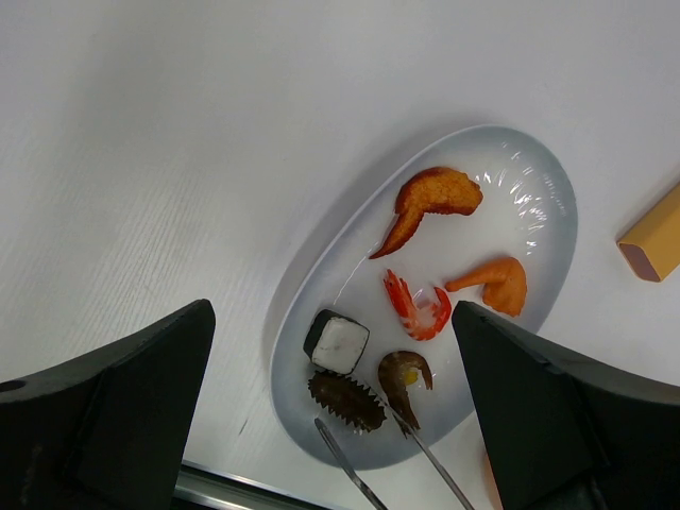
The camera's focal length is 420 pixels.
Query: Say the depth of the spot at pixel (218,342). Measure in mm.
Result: That's 327 mm.
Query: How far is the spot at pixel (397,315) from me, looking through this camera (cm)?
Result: Its depth is about 35.3 cm.
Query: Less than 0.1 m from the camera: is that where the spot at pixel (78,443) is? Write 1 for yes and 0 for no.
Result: 1
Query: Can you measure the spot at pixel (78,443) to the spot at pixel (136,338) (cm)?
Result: Estimated: 3.6 cm.
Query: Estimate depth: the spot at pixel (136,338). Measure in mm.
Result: It's 106 mm away.
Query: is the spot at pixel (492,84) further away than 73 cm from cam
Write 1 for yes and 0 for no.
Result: 0
